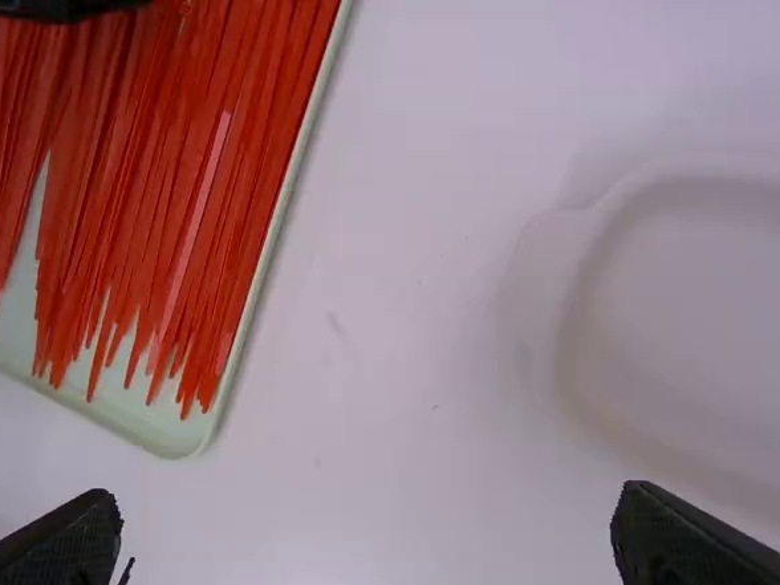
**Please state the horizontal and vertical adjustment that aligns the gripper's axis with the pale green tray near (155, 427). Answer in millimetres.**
Left by 140 mm and down by 139 mm

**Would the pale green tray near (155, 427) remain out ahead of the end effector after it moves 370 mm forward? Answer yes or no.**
No

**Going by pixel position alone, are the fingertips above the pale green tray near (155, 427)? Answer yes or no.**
No

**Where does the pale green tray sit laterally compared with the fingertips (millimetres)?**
Left by 140 mm

